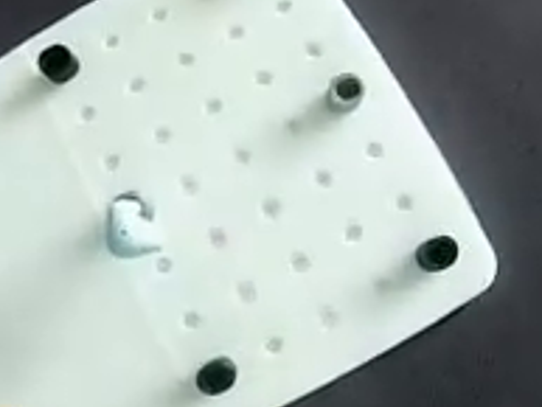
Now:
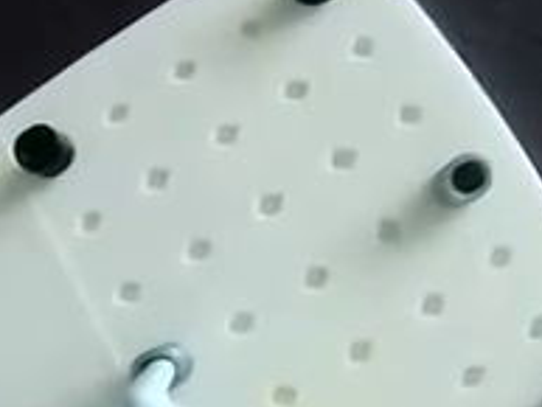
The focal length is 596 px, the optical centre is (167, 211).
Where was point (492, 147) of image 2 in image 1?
[370, 74]
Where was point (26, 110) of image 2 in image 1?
[46, 37]
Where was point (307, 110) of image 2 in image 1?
[242, 46]
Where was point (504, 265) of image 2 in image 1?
[377, 155]
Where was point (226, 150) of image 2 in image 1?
[185, 69]
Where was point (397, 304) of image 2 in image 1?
[299, 177]
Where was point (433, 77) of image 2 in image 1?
[333, 27]
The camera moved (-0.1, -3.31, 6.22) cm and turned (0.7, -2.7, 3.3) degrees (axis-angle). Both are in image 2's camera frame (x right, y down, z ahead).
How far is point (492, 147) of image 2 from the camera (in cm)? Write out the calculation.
Match in image 1: (370, 74)
Lens distortion: too large to triangulate
Estimated depth ≈ 12.8 cm
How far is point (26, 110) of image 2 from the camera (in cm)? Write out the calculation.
Match in image 1: (46, 37)
Lens distortion: too large to triangulate
Estimated depth ≈ 15.7 cm
